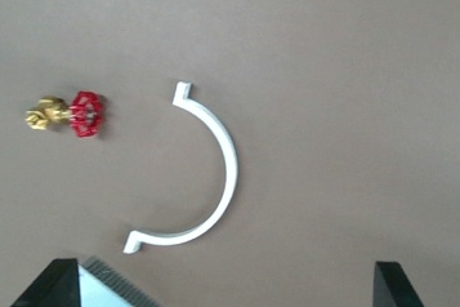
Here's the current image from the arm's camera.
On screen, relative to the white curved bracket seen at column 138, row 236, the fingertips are lower.
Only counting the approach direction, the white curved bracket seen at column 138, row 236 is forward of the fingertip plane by 37 cm.
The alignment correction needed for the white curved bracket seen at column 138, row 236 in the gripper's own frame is 12 cm to the left and 12 cm down.
